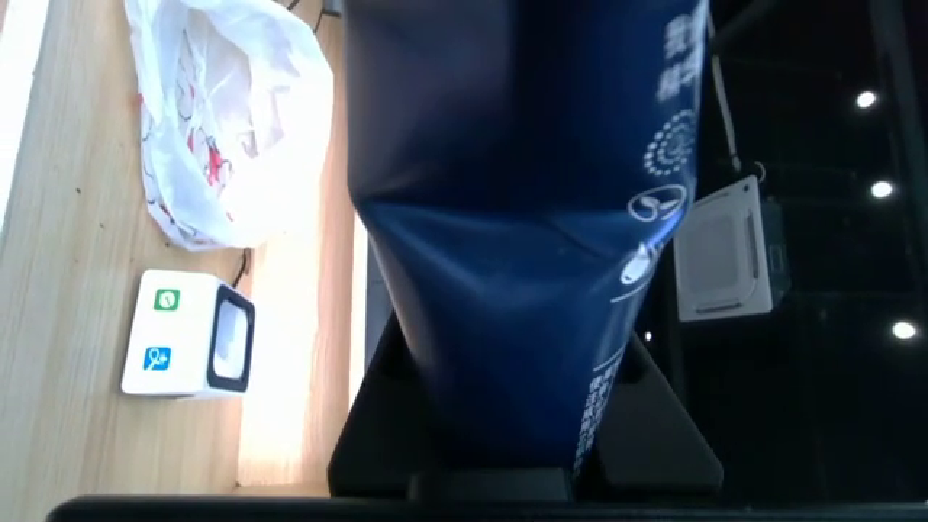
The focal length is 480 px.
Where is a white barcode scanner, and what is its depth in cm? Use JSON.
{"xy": [189, 338], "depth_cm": 34.3}
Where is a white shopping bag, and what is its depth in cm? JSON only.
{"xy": [216, 116], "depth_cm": 54.7}
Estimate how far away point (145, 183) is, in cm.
36.3
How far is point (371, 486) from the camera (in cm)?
6.6
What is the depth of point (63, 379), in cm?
28.2
